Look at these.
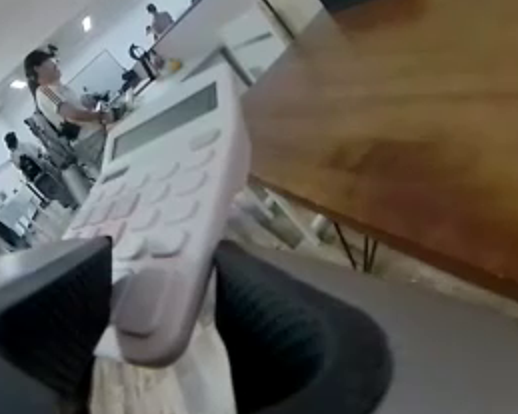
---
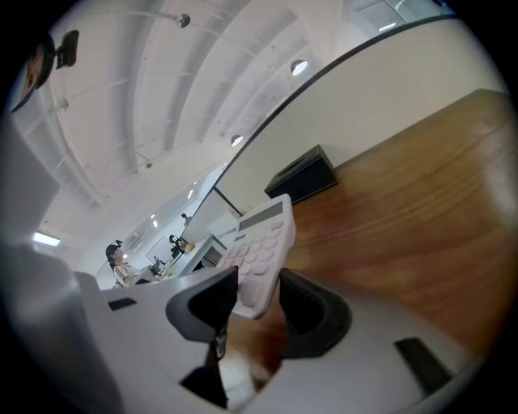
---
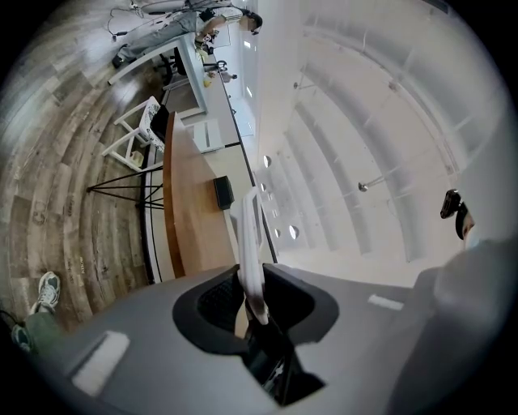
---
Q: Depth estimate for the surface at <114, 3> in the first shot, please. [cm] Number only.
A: 378.8
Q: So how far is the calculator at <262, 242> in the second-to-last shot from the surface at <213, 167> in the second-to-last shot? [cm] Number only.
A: 497.4
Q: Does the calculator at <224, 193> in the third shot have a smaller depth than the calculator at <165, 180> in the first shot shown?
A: no
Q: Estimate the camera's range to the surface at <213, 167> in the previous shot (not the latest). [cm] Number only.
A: 447.8
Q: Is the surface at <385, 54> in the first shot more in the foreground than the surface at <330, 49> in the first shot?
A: yes
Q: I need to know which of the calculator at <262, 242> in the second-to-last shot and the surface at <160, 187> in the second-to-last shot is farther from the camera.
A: surface at <160, 187> in the second-to-last shot
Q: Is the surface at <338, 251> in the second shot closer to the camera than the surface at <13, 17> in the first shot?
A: yes
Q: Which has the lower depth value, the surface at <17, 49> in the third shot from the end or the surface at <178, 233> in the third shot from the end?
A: surface at <178, 233> in the third shot from the end
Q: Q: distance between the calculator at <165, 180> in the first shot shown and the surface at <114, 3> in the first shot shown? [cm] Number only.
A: 540.5
